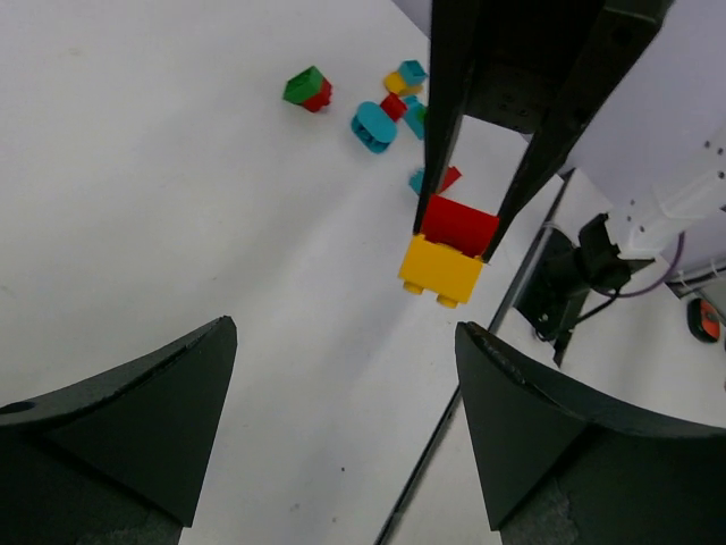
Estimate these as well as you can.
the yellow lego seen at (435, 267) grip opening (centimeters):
1.9
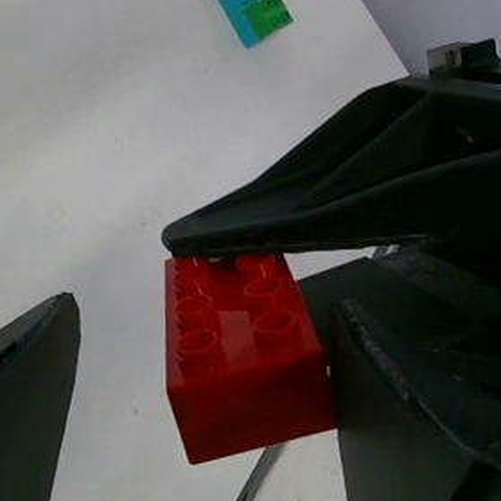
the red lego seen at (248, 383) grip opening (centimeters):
3.0
